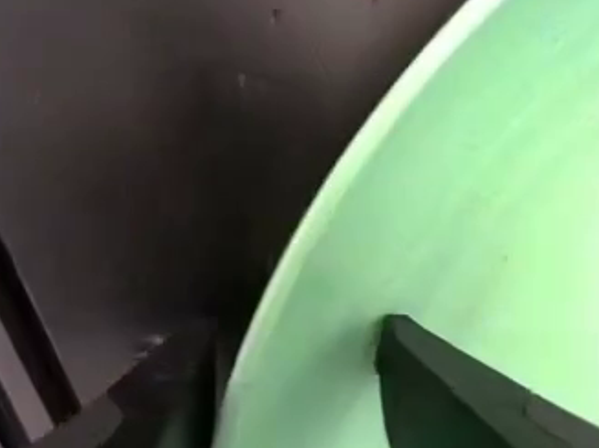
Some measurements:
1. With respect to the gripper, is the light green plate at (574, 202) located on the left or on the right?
right
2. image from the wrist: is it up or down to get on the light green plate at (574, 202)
up
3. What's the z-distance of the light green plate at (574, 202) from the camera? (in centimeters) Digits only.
10.1
